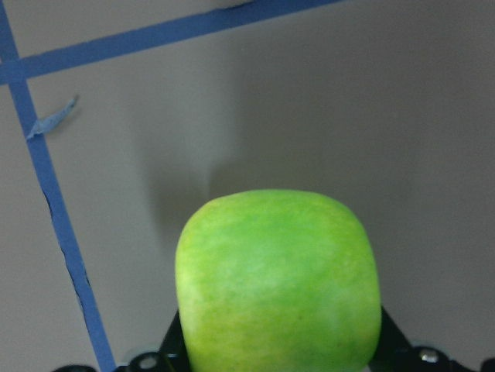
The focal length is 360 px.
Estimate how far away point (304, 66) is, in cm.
16.8
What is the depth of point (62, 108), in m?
0.171
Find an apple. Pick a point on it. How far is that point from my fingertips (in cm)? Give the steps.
Where the fingertips would meet: at (277, 316), depth ≈ 16.0 cm
Apple: at (277, 278), depth ≈ 11.5 cm
Forward = object depth - fingertip depth = 11.5 - 16.0 = -4.5 cm
Right of the fingertips ≈ -0.4 cm
Down from the fingertips ≈ -2.8 cm
Total distance = √(forward² + right² + down²) = √((-4.5)² + (-0.4)² + (-2.8)²) = 5.3 cm
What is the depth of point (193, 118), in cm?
17.5
